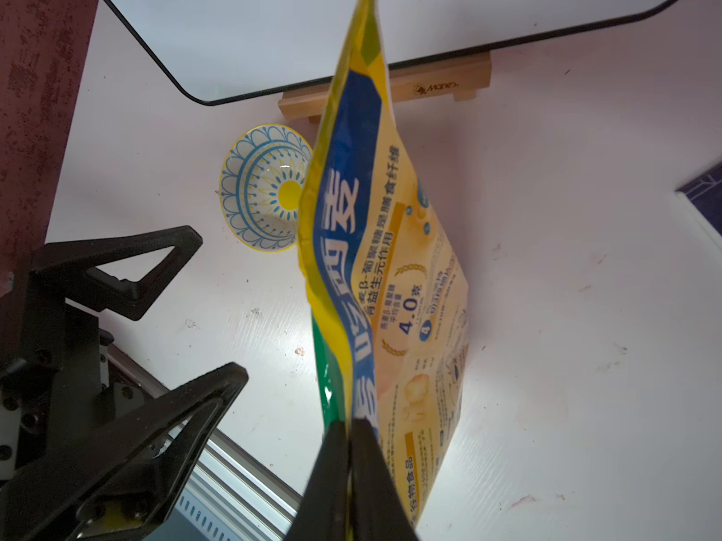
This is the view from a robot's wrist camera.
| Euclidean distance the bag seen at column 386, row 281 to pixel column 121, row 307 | 17.8cm |
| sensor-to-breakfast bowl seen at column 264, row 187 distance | 35.2cm |
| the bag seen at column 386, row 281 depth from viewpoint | 12.6cm |
